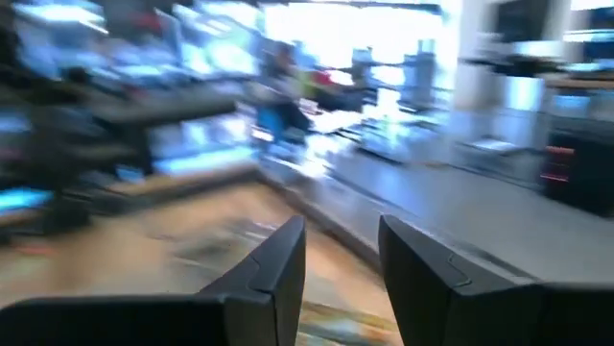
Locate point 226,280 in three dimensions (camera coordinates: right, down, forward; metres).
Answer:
(-0.018, 0.022, 0.063)

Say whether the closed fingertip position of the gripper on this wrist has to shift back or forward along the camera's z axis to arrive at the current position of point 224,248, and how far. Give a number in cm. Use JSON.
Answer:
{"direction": "forward", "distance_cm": 34.1}

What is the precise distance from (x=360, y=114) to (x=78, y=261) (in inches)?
133.32

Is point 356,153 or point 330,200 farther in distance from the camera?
point 356,153

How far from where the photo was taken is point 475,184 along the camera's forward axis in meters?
2.585

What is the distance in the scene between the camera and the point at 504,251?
1735mm

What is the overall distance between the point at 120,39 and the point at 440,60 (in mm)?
3106

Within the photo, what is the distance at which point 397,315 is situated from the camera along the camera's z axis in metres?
0.086

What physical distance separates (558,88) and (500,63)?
52.3 cm

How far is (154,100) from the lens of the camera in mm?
1054

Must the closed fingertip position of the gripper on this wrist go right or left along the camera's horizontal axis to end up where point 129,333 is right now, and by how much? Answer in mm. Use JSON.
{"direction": "left", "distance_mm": 33}

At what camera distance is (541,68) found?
2499 millimetres

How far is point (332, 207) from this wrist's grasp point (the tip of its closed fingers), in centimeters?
45.9

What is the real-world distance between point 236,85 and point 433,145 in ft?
7.424

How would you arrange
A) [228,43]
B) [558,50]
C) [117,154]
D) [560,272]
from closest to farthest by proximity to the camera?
1. [117,154]
2. [560,272]
3. [558,50]
4. [228,43]

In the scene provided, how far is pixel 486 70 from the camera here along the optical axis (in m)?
2.902

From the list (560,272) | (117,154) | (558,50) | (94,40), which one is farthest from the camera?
(94,40)

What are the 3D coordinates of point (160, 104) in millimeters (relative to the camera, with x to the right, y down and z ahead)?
(-494, -225, 1004)

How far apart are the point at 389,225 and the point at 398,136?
374.2 cm

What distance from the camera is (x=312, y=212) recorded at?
553 mm

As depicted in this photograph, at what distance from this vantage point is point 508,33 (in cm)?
262.3

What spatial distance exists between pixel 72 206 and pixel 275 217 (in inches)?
14.30

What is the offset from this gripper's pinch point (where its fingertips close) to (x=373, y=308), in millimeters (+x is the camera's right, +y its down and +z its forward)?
(59, 134, 245)

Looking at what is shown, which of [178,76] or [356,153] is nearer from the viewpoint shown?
[178,76]

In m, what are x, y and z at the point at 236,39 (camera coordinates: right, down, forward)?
(-0.799, -1.395, 3.235)

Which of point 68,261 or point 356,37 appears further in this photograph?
point 356,37

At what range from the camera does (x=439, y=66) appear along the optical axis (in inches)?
128.82
